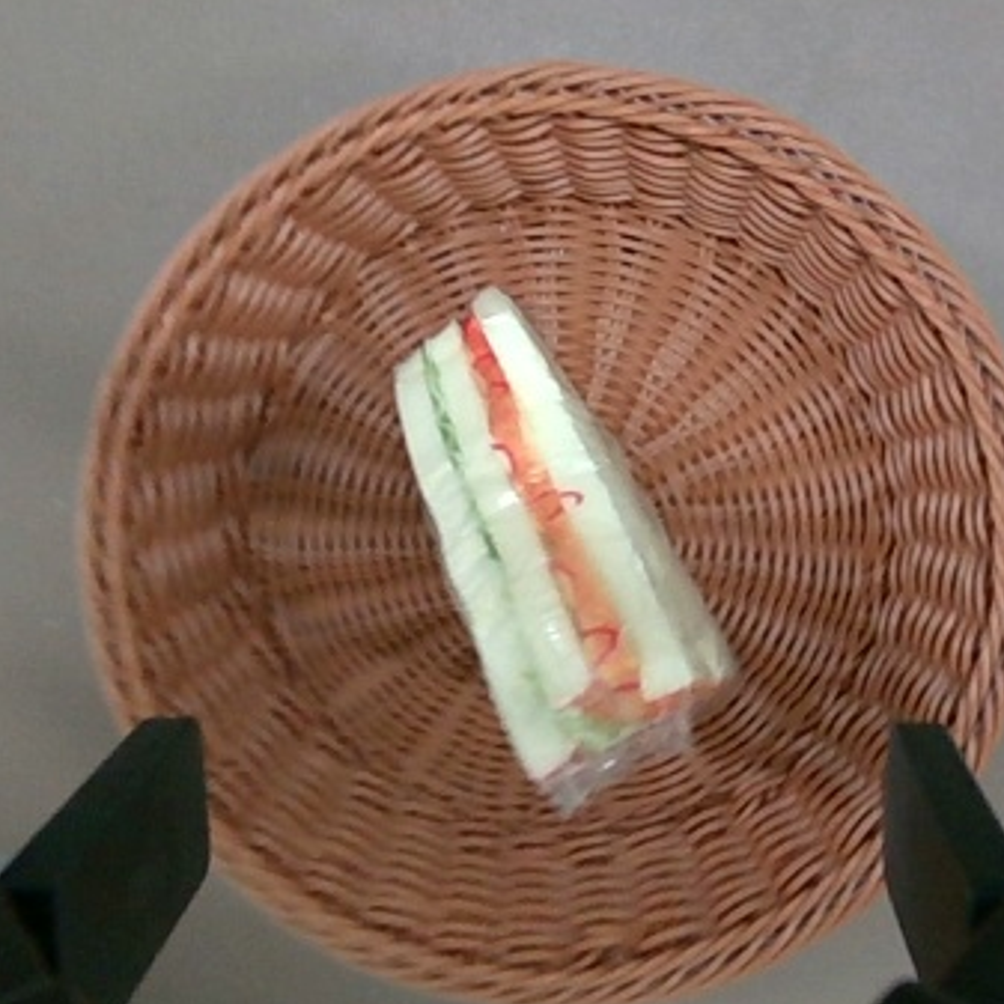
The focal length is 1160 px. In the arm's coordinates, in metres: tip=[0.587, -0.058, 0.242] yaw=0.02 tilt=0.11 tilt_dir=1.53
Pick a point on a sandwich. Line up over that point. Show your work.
Sandwich: pixel (552, 537)
Going straight down, the gripper lands at: (587, 544)
Offset right in the image ~ -0.009 m
Offset up in the image ~ 0.001 m
Image right, in the arm's axes = (cos(yaw), sin(yaw)) = (cos(0.02), sin(0.02)) = (1.000, 0.020)
Image up, in the arm's axes = (-sin(yaw), cos(yaw)) = (-0.020, 1.000)
Move = offset right * image right + offset up * image up = -0.009 * (1.000, 0.020) + 0.001 * (-0.020, 1.000) = (-0.009, 0.001) m
New position = tip + move = (0.587, -0.058) + (-0.009, 0.001) = (0.578, -0.057) m
Length of the move = sqrt((-0.009)**2 + 0.001**2) = 0.009 m
Lined up before the move (within 0.02 m)? 0.009 < 0.02, so yes
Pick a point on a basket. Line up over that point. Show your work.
Basket: pixel (871, 358)
Going straight down, the gripper lands at: (587, 544)
Offset right in the image ~ 0.091 m
Offset up in the image ~ 0.044 m
Image right, in the arm's axes = (cos(yaw), sin(yaw)) = (cos(0.02), sin(0.02)) = (1.000, 0.020)
Image up, in the arm's axes = (-sin(yaw), cos(yaw)) = (-0.020, 1.000)
Move = offset right * image right + offset up * image up = 0.091 * (1.000, 0.020) + 0.044 * (-0.020, 1.000) = (0.090, 0.046) m
New position = tip + move = (0.587, -0.058) + (0.090, 0.046) = (0.677, -0.012) m
Length of the move = sqrt(0.090**2 + 0.046**2) = 0.101 m
Lined up before the move (within 0.02 m)? 0.101 >= 0.02, so no
